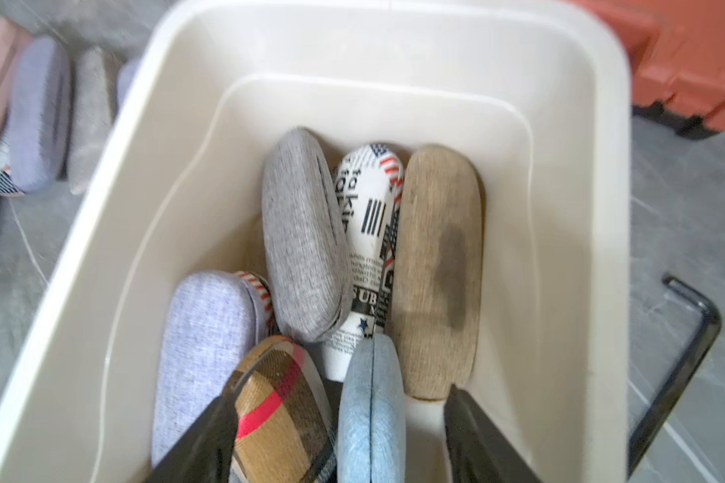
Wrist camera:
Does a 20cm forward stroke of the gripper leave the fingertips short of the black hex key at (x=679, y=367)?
no
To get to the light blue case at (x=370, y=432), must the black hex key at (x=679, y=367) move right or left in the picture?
left
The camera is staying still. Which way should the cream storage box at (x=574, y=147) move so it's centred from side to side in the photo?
left
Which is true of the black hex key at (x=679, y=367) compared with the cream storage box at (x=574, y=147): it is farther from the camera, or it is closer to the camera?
farther
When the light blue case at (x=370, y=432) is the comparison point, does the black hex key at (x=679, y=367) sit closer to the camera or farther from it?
farther
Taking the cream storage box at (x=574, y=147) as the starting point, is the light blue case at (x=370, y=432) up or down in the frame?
down
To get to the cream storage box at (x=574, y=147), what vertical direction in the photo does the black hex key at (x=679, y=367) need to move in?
up
